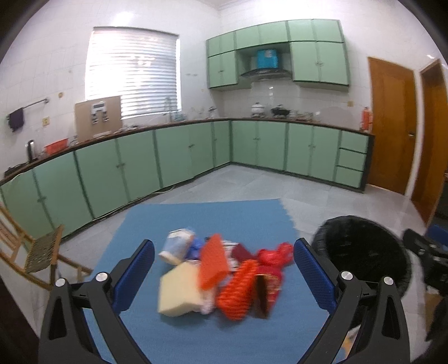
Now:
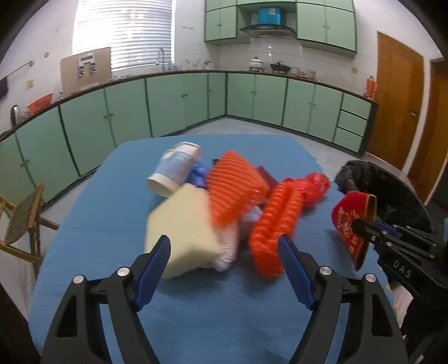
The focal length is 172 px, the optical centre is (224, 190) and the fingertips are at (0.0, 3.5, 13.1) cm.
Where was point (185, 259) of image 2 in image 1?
[180, 307]
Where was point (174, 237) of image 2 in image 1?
[174, 295]
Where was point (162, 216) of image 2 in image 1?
[168, 281]
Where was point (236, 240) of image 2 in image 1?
[214, 296]
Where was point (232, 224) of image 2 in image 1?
[212, 287]
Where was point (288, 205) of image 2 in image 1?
[242, 279]
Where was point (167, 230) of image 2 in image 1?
[170, 290]
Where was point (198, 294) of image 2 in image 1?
[190, 326]
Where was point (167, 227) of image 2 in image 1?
[170, 288]
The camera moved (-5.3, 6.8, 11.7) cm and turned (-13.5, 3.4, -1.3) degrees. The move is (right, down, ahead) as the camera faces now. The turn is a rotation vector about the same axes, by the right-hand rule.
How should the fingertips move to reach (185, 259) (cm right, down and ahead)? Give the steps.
Match in image 1: (180, 307)
Lens distortion: too large to triangulate
Estimated depth ≈ 14.2 cm
Right of the camera ≈ -3.5 cm
Down from the camera ≈ 6.2 cm
From the fingertips = (right, down, depth) − fingertips = (-3.5, 6.2, 14.2) − (0.0, 3.5, 13.1) = (-3.5, 2.7, 1.1) cm
Between the fingers? no
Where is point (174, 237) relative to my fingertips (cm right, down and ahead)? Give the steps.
Match in image 1: (174, 295)
Lens distortion: too large to triangulate
Estimated depth ≈ 15.8 cm
Right of the camera ≈ -4.8 cm
Down from the camera ≈ 4.6 cm
From the fingertips = (right, down, depth) − fingertips = (-4.8, 4.6, 15.8) − (0.0, 3.5, 13.1) = (-4.8, 1.1, 2.7) cm
Between the fingers? no
